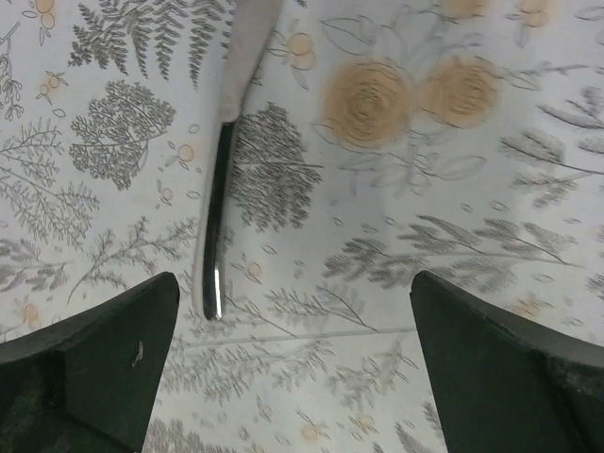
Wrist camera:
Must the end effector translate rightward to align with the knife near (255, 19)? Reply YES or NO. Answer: NO
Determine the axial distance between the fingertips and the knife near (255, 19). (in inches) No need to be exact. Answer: 5 in
